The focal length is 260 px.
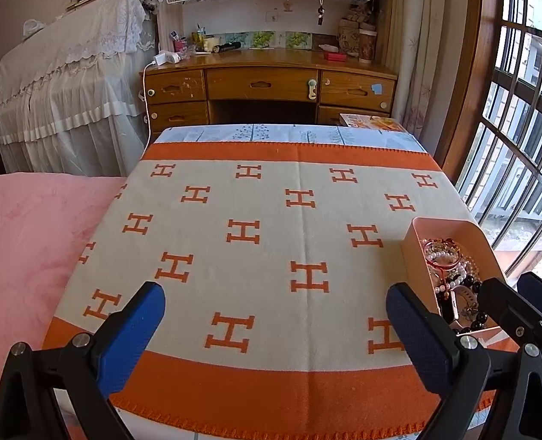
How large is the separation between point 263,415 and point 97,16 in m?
1.694

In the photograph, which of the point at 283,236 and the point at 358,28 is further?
the point at 358,28

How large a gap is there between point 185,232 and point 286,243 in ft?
0.481

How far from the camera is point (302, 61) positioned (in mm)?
984

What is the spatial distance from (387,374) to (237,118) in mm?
1204

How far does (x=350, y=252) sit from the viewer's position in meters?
0.341

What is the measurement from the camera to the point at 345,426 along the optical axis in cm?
18.7

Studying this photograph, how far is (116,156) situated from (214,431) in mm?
1382

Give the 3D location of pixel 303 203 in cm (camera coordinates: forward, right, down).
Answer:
(41.5, 5.2, -2.6)

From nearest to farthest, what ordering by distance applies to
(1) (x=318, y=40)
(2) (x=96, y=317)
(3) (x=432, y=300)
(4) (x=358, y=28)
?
1. (3) (x=432, y=300)
2. (2) (x=96, y=317)
3. (4) (x=358, y=28)
4. (1) (x=318, y=40)

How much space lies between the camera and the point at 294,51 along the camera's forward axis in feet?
4.064

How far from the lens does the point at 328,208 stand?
405mm

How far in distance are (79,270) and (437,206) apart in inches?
23.57

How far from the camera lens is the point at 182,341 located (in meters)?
0.255

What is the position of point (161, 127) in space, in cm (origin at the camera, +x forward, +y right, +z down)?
(119.4, -55.8, -46.6)

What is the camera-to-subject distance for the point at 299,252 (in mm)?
345

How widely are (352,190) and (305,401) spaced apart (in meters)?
0.336

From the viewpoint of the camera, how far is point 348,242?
35.5 centimetres

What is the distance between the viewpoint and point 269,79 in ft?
3.303

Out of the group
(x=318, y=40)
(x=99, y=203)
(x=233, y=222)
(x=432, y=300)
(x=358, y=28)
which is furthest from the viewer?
(x=318, y=40)

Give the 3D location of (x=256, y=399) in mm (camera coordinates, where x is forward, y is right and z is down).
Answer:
(212, -14, 174)

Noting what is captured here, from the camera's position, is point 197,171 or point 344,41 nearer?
point 197,171

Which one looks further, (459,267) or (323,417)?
(459,267)
